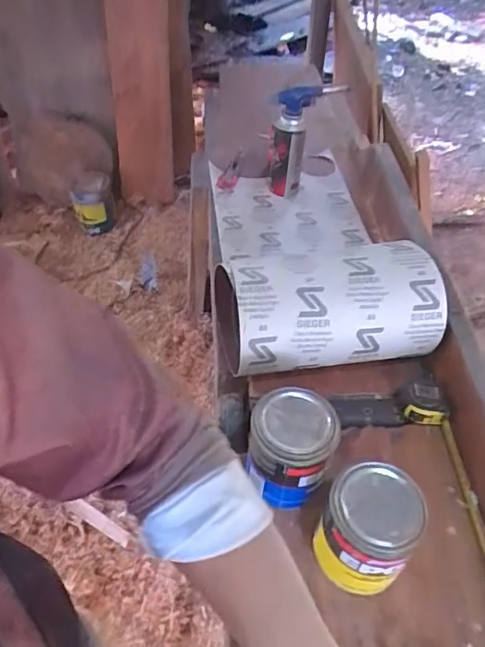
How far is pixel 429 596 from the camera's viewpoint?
0.632 meters

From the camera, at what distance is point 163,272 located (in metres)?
1.846

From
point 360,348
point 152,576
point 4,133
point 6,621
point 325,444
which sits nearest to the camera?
point 6,621

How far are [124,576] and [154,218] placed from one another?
3.795ft

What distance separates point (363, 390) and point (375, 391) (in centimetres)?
1.9

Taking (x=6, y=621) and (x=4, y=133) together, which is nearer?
(x=6, y=621)

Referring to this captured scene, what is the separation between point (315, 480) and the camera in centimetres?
63.6

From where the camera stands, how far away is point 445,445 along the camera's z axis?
2.505 feet

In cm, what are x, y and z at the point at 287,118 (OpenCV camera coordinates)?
(8.6, -39.0, 101.0)

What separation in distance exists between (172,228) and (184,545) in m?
1.744

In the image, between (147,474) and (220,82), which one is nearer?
(147,474)

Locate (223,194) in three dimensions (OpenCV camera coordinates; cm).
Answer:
(-3.9, -26.6, 109.3)

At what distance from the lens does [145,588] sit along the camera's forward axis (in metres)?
1.188

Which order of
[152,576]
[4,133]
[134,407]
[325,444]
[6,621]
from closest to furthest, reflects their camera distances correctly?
[6,621] < [134,407] < [325,444] < [152,576] < [4,133]

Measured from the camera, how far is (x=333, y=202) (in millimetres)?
1141

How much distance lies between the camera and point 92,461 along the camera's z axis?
0.338m

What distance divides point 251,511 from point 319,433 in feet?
0.860

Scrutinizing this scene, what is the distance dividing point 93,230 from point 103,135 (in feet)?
1.172

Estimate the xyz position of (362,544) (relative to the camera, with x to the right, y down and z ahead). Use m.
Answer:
(0.121, 0.224, 0.545)

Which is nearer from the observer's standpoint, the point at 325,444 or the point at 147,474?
the point at 147,474

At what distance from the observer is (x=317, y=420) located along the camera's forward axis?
63.9 cm

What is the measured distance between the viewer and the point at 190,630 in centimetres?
110.3

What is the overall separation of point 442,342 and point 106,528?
0.914m
